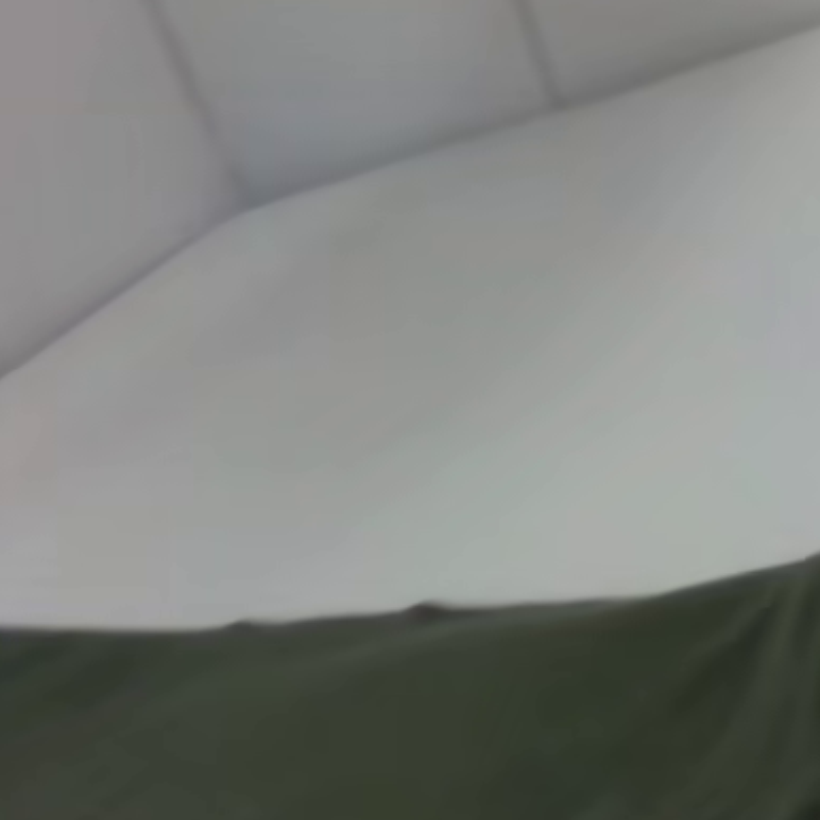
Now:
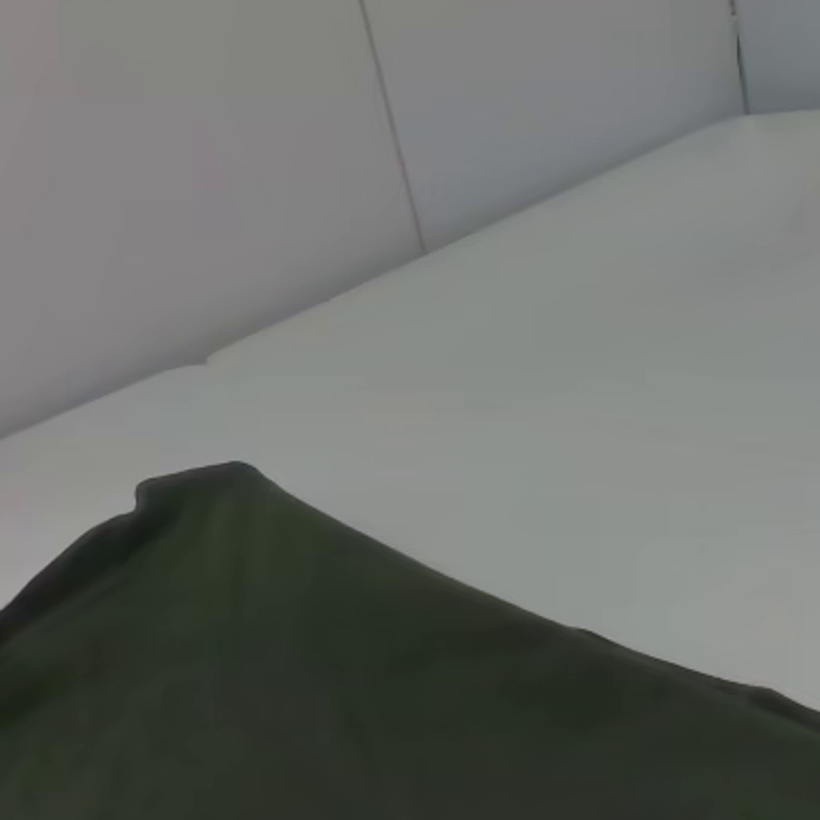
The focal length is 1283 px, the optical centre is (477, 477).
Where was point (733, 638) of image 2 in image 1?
[216, 591]
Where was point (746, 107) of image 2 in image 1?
[241, 202]
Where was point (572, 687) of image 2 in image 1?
[96, 662]
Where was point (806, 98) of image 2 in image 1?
[285, 186]
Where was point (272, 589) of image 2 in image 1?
out of view
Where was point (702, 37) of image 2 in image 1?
[181, 150]
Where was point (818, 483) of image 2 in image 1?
[283, 471]
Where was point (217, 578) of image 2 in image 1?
out of view
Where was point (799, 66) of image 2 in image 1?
[271, 160]
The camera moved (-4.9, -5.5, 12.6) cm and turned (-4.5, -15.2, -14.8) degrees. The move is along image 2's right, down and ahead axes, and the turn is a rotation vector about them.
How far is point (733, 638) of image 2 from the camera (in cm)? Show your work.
In image 1: (216, 591)
Lens distortion: small
Without the rotation = (216, 591) rotated by (4.5, 15.2, 14.8) degrees = (550, 464)
Shift in x = 550 - 733 = -183 px
Pixels from centre = 550 - 477 = 73 px
Depth = (focal length * move right - pixels from centre * move ahead) / shift = (1283 * (-4.9) - 73 * 12.6) / (-183) = (-6286.7 - 919.8) / (-183) = -7206.5 / (-183) = 39.4 cm
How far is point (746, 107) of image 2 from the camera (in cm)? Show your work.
In image 1: (241, 202)
Lens distortion: small
Without the rotation = (241, 202) rotated by (4.5, 15.2, 14.8) degrees = (672, 89)
Shift in x = 672 - 746 = -74 px
Pixels from centre = 672 - 477 = 195 px
Depth = (focal length * move right - pixels from centre * move ahead) / shift = (1283 * (-4.9) - 195 * 12.6) / (-74) = (-6286.7 - 2457) / (-74) = -8743.7 / (-74) = 118.2 cm
